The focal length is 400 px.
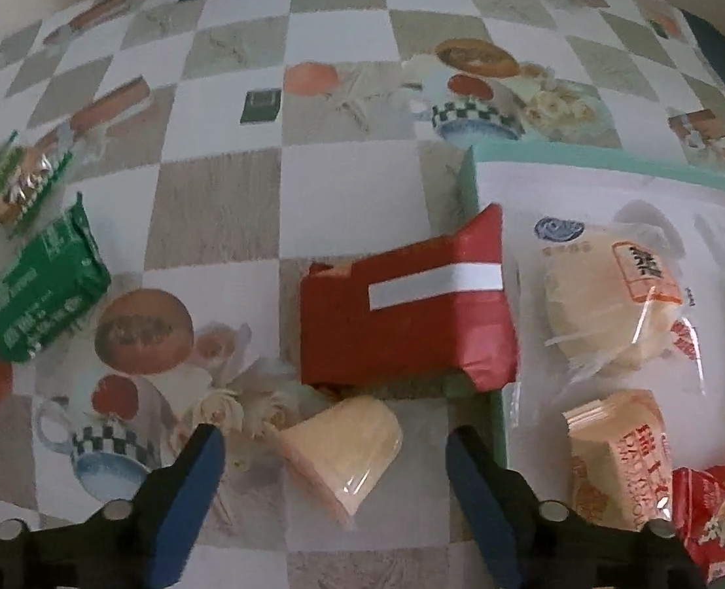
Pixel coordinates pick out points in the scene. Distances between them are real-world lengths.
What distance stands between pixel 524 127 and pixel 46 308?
249 millimetres

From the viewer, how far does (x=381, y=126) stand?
18.8 cm

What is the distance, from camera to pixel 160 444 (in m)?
0.142

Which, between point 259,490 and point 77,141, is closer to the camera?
point 259,490

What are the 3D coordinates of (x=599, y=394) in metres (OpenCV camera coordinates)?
(0.101, 0.040, 0.146)

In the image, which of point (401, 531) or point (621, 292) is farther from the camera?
point (401, 531)

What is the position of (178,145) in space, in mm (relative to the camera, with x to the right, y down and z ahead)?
(-94, -79, 184)

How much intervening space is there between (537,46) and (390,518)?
0.940ft

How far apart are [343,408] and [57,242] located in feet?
0.478

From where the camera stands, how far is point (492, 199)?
0.173m

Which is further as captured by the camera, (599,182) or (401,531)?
(599,182)

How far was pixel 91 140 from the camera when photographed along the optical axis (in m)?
0.188

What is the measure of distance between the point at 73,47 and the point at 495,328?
0.367m

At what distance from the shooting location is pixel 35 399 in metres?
0.144

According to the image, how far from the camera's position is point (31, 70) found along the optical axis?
218 mm

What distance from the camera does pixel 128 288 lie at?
6.38 inches

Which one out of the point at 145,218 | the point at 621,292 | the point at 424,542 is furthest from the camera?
the point at 145,218

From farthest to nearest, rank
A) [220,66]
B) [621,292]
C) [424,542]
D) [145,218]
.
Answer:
[220,66] > [145,218] > [424,542] > [621,292]

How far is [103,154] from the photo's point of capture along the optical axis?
0.604ft

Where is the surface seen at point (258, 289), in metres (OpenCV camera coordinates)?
(-0.043, -0.002, 0.162)

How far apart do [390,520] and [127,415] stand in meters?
0.118

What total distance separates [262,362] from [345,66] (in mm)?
166

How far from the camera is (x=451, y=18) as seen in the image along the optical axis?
22.0cm
